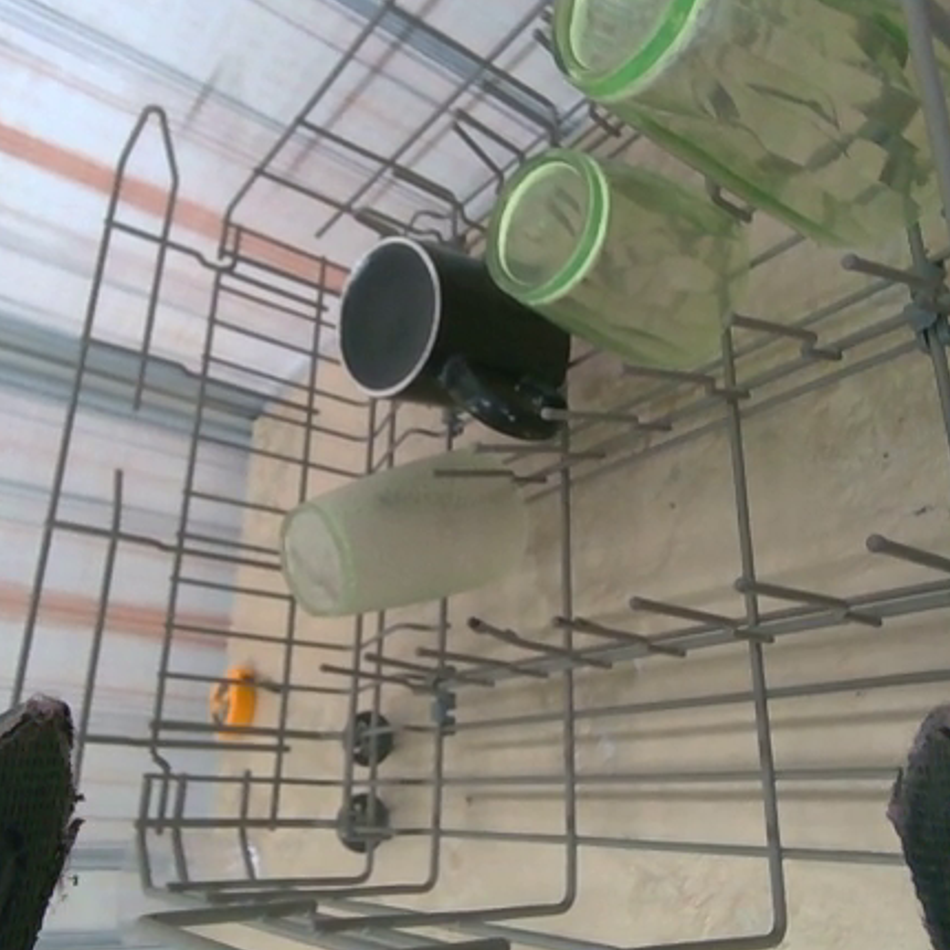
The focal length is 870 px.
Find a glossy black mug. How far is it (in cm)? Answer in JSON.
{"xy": [442, 334], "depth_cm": 40.6}
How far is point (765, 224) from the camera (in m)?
0.42
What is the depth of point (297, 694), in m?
0.72
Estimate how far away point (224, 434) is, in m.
1.02
